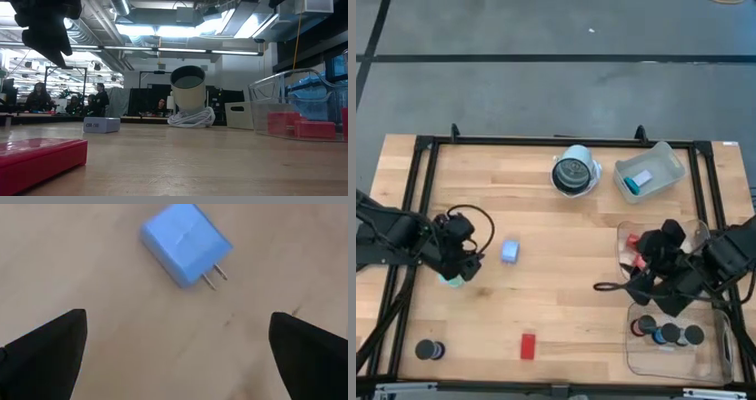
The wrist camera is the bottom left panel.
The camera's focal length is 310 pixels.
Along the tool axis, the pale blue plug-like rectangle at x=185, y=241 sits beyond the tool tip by 127 mm.
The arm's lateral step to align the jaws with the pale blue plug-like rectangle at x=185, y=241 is 17 mm to the right.
